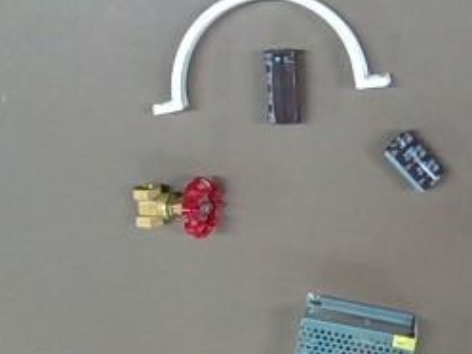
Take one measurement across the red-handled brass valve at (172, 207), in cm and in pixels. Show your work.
True size ≈ 7.1 cm
Endpoints: (137, 207), (219, 207)
Size in the image = 219 − 137 = 82 px
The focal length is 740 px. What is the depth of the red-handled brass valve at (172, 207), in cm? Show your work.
Distance from the camera = focal length × true size / size in the image = 740 × 7.1 / 82 = 64.1 cm
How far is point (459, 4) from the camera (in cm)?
61.4
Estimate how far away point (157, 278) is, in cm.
67.0
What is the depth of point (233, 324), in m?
0.67
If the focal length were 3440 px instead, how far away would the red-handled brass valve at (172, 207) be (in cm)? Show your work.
Distance from the camera = focal length × true size / size in the image = 3440 × 7.1 / 82 = 297.9 cm
